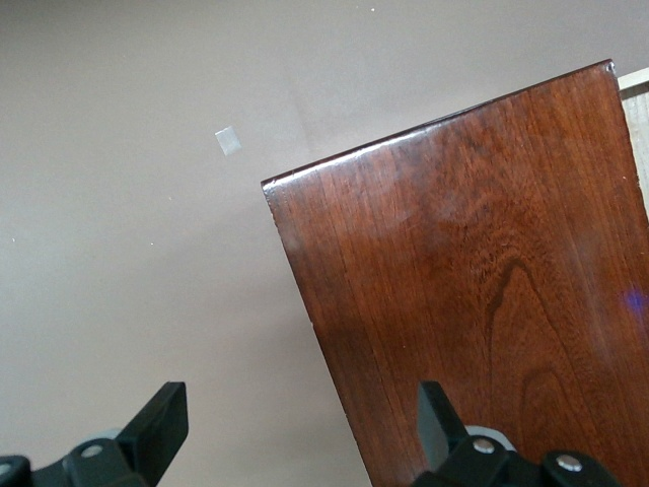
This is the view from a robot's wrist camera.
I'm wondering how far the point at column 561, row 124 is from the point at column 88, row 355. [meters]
Looks like 0.601 m.
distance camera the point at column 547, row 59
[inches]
Around 18.0 in.
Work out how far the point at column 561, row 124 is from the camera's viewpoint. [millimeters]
Looks like 270 mm.
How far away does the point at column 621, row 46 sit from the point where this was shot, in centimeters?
Roughly 45.3 cm from the viewpoint.
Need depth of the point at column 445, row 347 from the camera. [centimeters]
Around 29.7 cm.
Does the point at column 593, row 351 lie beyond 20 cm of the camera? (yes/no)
Yes
